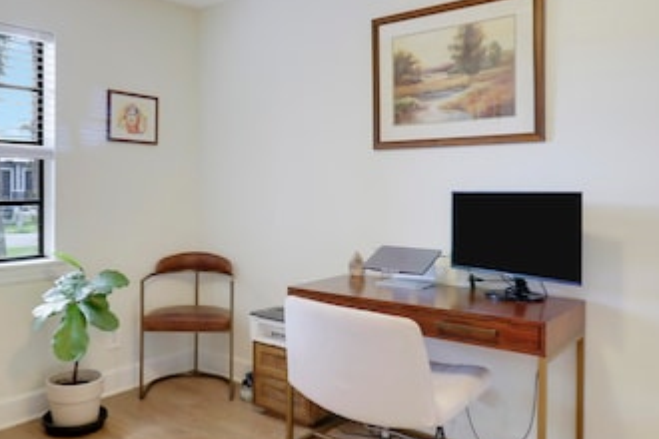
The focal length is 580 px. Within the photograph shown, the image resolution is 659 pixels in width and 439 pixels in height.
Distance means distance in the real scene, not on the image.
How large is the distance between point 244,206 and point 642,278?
2.25m

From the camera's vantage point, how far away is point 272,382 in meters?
3.36

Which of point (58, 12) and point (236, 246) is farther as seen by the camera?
point (236, 246)

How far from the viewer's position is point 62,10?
317 centimetres

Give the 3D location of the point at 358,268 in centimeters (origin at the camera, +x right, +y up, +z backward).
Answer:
(13, -25, -313)

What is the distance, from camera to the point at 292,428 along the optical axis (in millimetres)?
2973

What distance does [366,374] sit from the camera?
7.29ft

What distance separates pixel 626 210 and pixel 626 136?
316 millimetres

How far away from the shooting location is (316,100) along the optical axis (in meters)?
3.53

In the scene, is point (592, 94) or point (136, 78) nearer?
point (592, 94)

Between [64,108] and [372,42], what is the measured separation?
183 cm

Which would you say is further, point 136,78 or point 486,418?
point 136,78

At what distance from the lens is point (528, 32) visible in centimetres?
283

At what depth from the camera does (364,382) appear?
7.33 feet

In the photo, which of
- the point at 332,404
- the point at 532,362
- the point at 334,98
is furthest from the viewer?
the point at 334,98

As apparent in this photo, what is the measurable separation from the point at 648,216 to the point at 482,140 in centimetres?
75

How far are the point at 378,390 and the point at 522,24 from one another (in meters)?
1.81

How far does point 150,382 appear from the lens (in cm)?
376

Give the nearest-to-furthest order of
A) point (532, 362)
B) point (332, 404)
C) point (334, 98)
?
1. point (332, 404)
2. point (532, 362)
3. point (334, 98)

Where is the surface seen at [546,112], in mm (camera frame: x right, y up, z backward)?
(971, 500, -2827)

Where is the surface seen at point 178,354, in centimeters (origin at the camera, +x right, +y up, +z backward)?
(-107, -94, -397)

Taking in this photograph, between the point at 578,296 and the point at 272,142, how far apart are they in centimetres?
192

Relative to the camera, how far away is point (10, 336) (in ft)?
9.86
